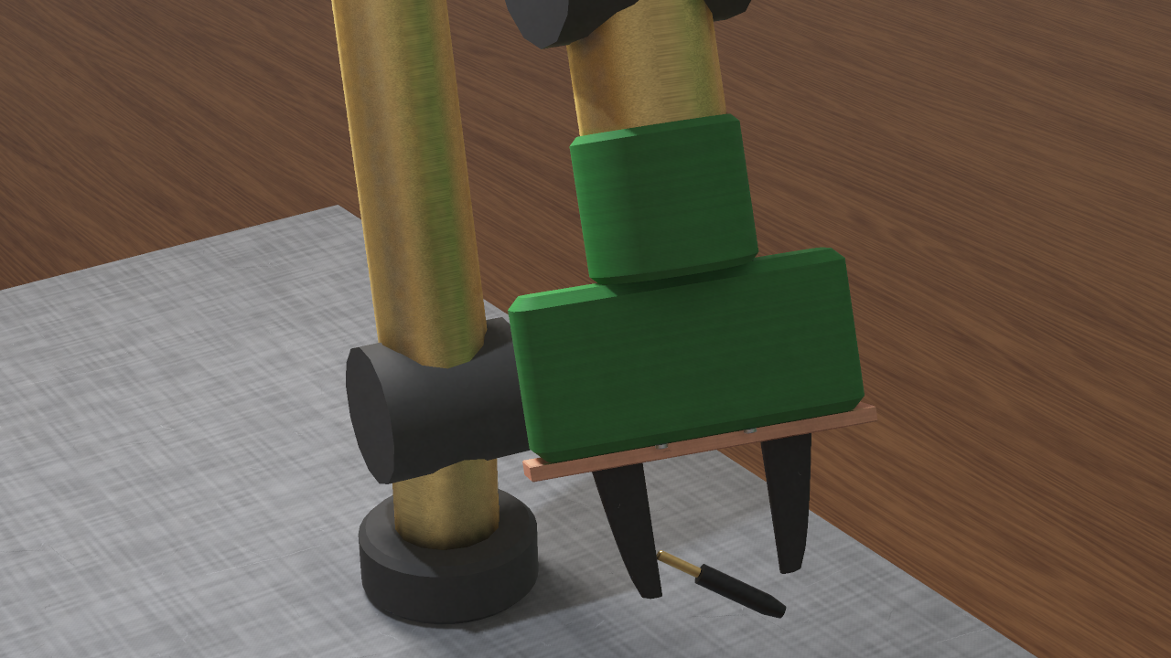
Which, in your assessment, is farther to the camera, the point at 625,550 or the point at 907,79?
the point at 907,79

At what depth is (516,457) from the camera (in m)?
1.22

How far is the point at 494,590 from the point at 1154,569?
1490 mm

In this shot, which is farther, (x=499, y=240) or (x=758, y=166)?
(x=758, y=166)

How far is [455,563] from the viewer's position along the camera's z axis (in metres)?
1.05

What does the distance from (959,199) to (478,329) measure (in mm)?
2448

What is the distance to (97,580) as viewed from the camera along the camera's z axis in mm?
1102

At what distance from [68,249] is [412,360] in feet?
7.71

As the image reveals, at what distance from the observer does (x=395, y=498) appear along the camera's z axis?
41.95 inches

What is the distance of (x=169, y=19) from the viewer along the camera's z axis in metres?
4.34

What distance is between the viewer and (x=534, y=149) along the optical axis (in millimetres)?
3616

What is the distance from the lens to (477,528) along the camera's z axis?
41.73 inches

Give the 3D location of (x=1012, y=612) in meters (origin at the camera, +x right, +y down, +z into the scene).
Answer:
(0.473, 0.315, 2.289)

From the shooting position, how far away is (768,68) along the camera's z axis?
13.107 ft

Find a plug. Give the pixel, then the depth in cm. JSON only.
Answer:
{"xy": [727, 586], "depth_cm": 77.8}

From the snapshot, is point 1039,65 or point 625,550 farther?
point 1039,65

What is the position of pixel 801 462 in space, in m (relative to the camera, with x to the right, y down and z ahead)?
(0.082, 0.051, 0.780)

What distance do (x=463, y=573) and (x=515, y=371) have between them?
107 millimetres
